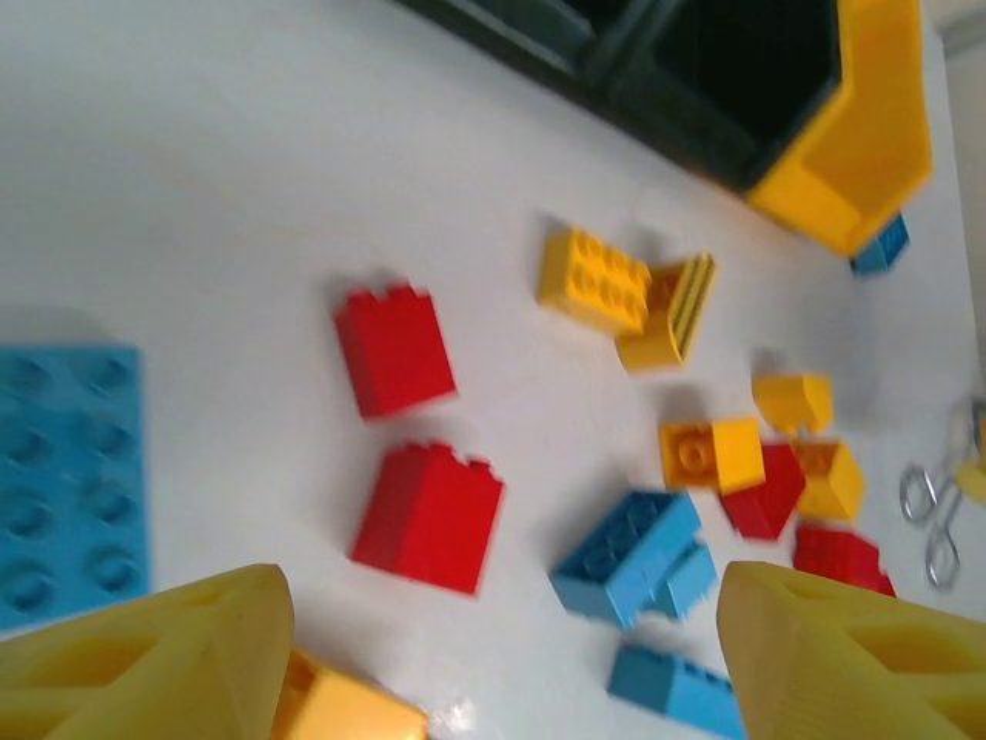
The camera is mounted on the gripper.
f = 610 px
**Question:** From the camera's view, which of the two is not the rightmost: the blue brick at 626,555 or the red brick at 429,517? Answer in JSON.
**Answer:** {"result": "the red brick"}

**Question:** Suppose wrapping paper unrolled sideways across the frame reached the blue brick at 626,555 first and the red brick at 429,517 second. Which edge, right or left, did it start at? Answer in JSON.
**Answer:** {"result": "right"}

